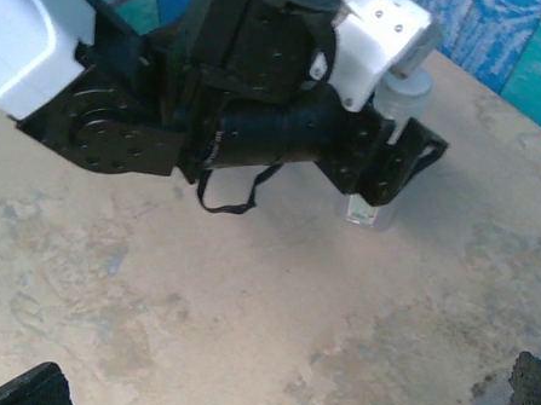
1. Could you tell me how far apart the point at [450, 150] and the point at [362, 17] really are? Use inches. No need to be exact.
12 in.
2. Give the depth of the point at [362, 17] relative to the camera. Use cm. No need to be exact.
30 cm.
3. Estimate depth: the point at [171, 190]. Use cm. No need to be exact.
49 cm.
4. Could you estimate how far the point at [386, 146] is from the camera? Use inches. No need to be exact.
13 in.
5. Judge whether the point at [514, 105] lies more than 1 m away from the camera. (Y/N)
N.
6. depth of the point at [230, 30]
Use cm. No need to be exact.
23 cm.
